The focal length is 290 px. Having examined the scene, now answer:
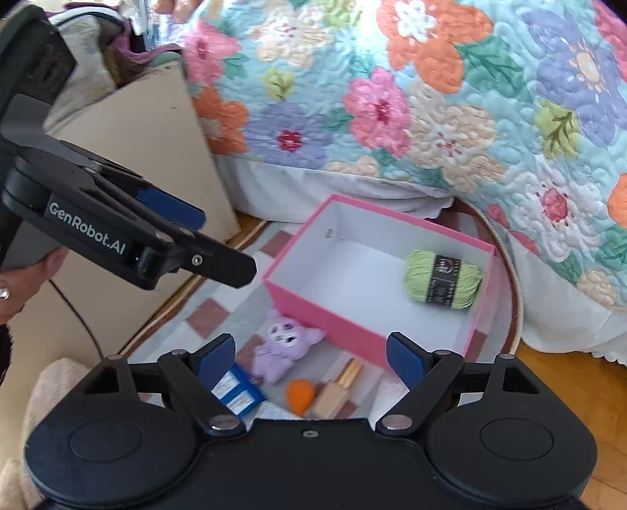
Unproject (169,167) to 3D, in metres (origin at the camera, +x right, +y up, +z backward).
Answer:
(-0.239, 0.174, -0.431)

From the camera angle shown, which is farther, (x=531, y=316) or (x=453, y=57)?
(x=531, y=316)

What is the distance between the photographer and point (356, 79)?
410 mm

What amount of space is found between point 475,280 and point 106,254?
43.9 cm

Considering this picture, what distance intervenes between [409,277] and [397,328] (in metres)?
0.081

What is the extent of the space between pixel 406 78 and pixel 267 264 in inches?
16.10

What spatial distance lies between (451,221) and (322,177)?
261 millimetres

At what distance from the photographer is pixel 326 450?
50 mm

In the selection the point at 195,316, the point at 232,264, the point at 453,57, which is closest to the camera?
the point at 232,264

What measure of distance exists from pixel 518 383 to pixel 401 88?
392 mm

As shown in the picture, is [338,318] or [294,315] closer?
[338,318]

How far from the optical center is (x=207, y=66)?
418 mm

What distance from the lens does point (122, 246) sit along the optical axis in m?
0.084

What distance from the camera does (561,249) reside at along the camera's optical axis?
0.264 m

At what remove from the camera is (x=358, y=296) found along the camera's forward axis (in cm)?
48.3

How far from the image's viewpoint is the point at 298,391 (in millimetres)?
371

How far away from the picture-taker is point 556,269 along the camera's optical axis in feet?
0.938

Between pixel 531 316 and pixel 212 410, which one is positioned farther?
pixel 531 316

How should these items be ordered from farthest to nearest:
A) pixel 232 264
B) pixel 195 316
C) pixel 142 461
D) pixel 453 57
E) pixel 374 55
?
pixel 195 316 > pixel 374 55 > pixel 453 57 > pixel 232 264 > pixel 142 461

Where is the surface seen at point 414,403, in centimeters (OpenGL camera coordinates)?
(2.5, -3.2, -6.3)

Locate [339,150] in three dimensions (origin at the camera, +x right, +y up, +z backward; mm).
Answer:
(54, 221, -506)

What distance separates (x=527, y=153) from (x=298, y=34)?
40.5 cm

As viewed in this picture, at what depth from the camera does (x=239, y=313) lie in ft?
1.645
